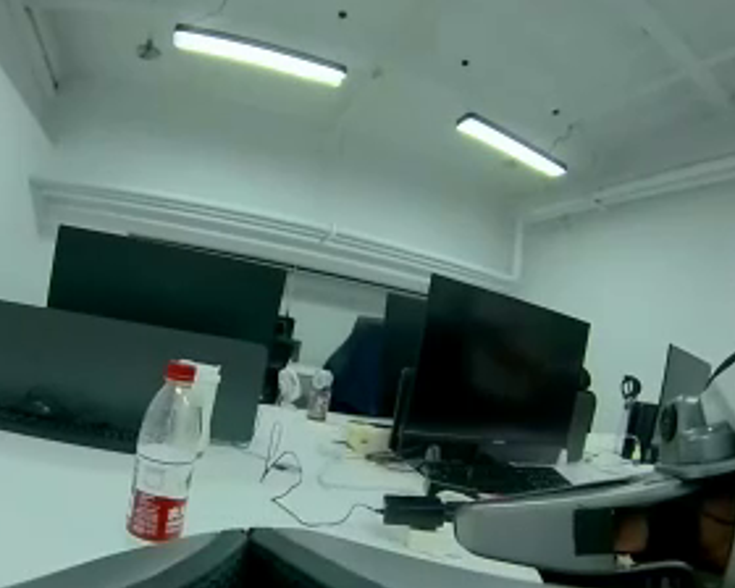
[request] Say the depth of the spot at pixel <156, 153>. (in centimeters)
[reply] 329 cm
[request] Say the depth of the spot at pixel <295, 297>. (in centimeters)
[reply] 401 cm
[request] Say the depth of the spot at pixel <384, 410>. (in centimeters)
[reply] 118 cm
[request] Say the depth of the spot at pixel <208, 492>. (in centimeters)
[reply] 56 cm
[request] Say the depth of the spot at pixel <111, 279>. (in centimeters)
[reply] 84 cm
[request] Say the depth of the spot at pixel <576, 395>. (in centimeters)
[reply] 120 cm
